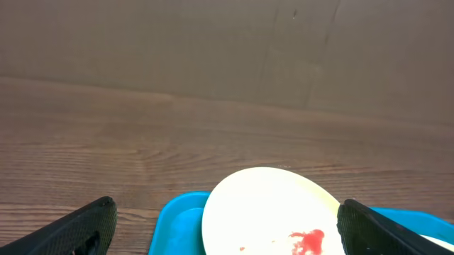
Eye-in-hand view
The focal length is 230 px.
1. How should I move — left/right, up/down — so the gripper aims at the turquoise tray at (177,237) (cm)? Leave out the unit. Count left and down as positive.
[+5.5, +15.0]
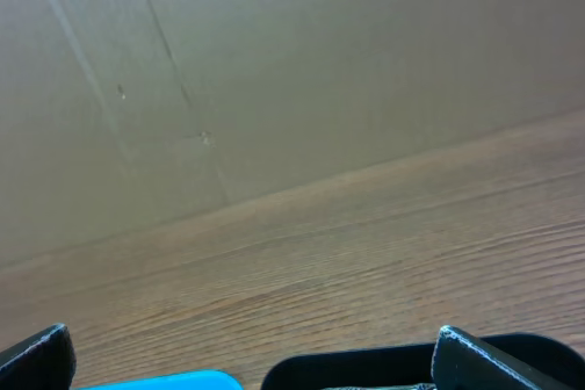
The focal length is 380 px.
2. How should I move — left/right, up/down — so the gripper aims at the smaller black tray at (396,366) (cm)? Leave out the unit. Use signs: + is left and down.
[-9.7, +13.1]
